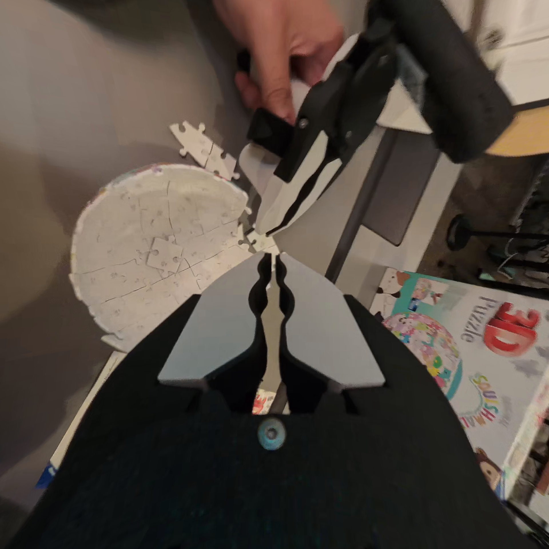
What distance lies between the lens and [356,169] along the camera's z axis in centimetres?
29.8

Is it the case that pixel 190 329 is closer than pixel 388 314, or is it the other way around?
pixel 190 329

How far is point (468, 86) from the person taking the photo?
126 millimetres

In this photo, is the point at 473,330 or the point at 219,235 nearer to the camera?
the point at 219,235

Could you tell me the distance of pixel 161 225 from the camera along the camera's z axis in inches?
6.67

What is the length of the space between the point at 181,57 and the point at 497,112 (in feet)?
0.763

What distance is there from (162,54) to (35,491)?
1.349ft

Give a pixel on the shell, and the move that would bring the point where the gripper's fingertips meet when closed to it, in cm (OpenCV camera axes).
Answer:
(126,229), offset (-9.5, -1.9, 0.5)

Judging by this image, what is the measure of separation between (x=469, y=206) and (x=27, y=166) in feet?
6.766

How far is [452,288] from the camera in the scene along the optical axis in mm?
279

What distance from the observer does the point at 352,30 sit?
0.255 m

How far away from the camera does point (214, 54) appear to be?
0.205 meters

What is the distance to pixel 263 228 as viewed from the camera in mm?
201

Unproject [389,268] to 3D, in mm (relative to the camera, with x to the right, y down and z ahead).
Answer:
(179, -9, 359)

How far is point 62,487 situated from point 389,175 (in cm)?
38.9

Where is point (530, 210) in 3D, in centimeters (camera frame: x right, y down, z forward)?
(204.6, -50.8, 183.9)

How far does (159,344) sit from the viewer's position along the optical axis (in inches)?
2.86

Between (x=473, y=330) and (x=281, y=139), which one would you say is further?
(x=473, y=330)
